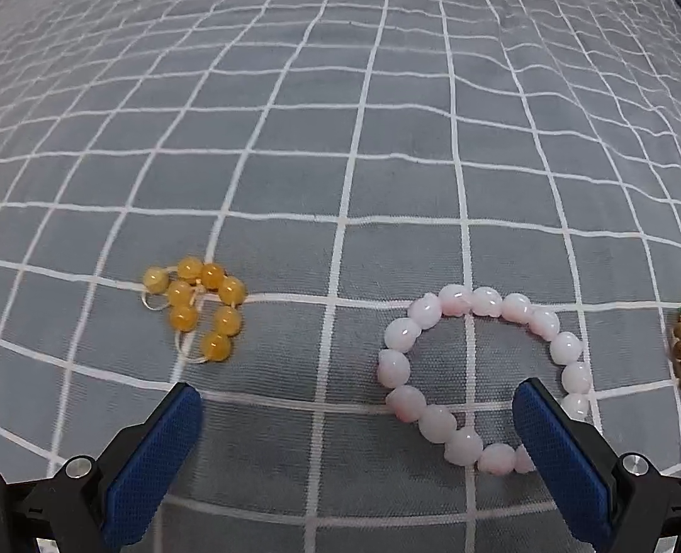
The camera sees the surface at (240,543) at a depth of 0.094 m.
The camera's distance to the surface at (673,396) comes out to 0.111 m.
The depth of the surface at (607,259) is 0.145 m.
The real-world distance between the surface at (129,452) and the surface at (94,441) is approximately 0.056 m.
The estimated distance from the surface at (240,543) to the surface at (607,259) is 0.182 m.
The distance from the camera to the surface at (626,31) is 0.297 m.
A string stretched from the surface at (626,31) to the surface at (673,396) would measure 0.443 m.
